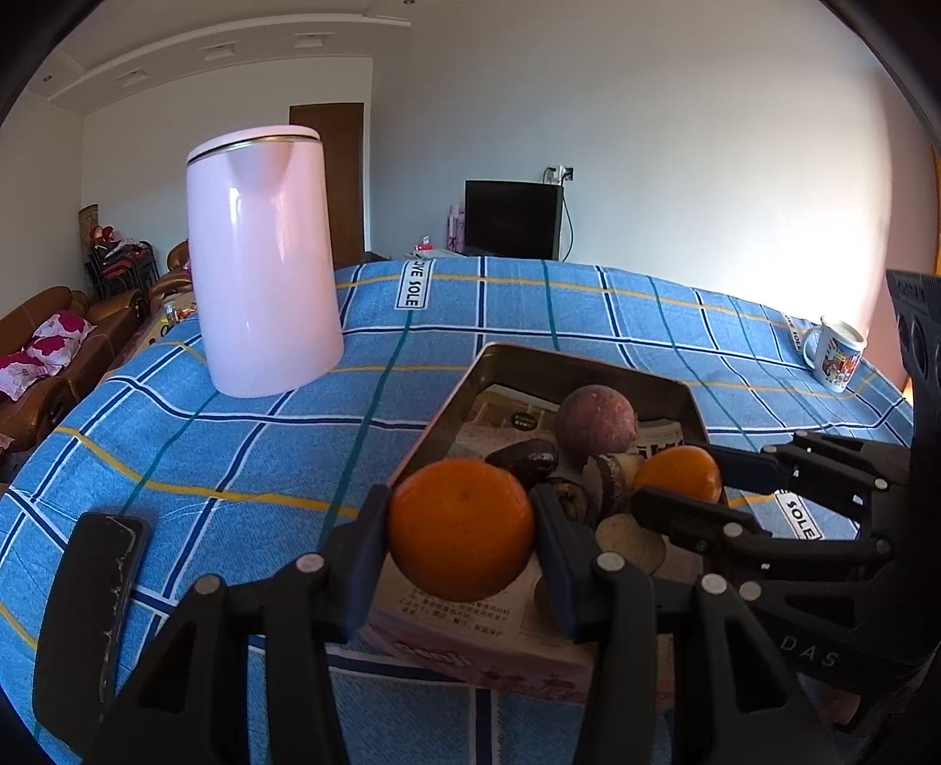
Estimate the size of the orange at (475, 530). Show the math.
Actual span ~ 4.2 cm
Edge pixels: (387, 530), (534, 530)
Span in pixels = 534 - 387 = 147 px
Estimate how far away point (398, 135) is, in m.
2.747
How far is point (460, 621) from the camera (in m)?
0.129
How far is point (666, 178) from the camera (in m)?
1.049
